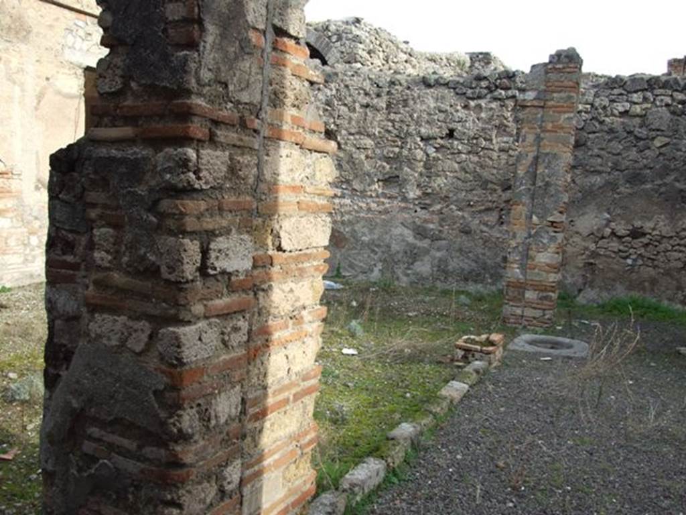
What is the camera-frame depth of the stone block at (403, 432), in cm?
412.1
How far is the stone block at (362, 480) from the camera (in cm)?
345.5
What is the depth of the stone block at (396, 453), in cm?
384.0
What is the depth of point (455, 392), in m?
5.109
